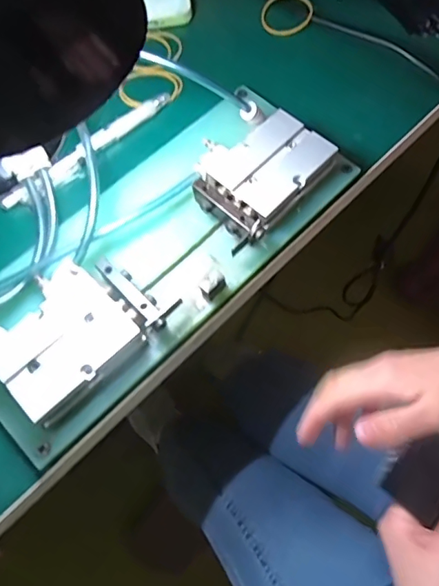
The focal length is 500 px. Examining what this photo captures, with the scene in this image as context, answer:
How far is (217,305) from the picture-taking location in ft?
1.048

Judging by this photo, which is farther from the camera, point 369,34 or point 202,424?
point 202,424

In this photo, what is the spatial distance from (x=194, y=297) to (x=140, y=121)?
0.159 meters

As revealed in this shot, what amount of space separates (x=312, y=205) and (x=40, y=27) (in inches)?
7.89

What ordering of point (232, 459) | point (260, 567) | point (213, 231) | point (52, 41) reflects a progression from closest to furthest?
point (52, 41), point (213, 231), point (260, 567), point (232, 459)

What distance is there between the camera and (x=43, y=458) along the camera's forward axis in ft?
0.955

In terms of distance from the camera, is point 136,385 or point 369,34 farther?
point 369,34

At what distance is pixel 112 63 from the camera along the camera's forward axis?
0.213 meters

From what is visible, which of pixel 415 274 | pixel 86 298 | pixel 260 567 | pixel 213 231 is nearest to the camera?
pixel 86 298

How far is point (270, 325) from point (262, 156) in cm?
73.9

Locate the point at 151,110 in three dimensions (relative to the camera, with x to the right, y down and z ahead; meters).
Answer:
(-0.052, -0.142, 0.389)

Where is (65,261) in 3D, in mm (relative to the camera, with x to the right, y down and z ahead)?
(-95, -20, 319)

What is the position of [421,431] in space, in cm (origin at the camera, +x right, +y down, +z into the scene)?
(11.7, 8.0, 27.9)

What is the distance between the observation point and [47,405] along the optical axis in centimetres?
28.2

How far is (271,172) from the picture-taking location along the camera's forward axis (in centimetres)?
33.0

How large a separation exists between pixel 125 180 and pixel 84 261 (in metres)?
0.071

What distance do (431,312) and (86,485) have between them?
0.752m

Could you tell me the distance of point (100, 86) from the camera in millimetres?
214

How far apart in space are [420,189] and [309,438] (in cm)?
83.6

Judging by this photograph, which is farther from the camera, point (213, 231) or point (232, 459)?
point (232, 459)

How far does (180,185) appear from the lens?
34.1cm

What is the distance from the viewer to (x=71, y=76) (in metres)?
0.206

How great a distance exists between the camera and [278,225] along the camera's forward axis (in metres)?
0.332
